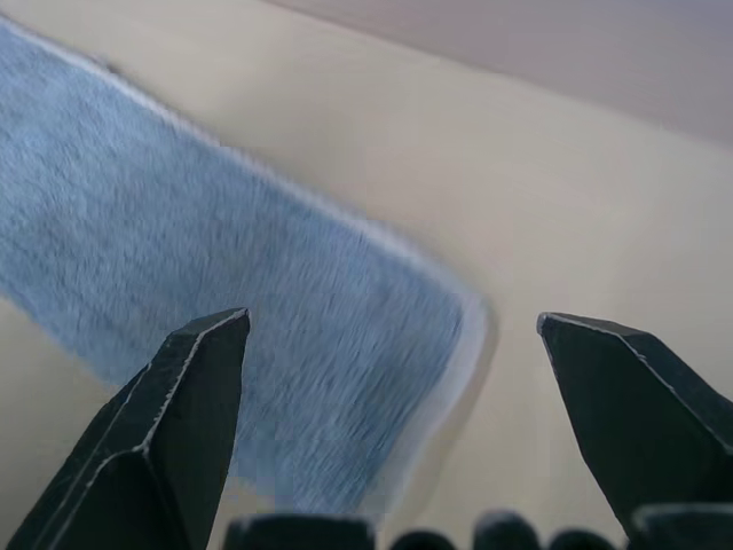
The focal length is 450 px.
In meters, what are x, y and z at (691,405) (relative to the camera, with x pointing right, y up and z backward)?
(0.045, -0.018, -0.061)

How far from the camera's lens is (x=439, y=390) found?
14.7 cm

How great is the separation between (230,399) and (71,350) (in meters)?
0.109

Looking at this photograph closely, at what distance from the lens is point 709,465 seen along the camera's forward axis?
59 millimetres

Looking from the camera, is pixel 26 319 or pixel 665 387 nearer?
pixel 665 387

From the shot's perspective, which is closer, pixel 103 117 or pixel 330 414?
pixel 330 414

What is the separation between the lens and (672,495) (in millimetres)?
64

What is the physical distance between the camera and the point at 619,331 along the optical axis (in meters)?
0.078

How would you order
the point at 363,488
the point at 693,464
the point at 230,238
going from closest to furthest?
the point at 693,464 → the point at 363,488 → the point at 230,238

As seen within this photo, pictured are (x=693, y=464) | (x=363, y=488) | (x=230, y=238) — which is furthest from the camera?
(x=230, y=238)

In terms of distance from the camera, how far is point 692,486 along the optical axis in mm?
61

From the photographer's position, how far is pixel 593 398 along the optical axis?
0.270 feet

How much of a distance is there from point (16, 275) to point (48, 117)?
0.282ft

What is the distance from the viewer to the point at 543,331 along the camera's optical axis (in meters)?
0.103

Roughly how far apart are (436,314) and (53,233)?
0.158 meters

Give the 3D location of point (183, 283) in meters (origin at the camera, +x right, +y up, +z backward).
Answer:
(-0.067, -0.003, -0.171)

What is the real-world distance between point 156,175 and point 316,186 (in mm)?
72

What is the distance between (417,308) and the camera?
162 mm

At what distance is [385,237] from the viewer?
0.176m

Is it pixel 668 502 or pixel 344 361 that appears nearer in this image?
pixel 668 502

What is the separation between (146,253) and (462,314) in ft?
0.408

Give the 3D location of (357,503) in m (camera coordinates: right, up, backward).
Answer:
(-0.001, -0.067, -0.131)
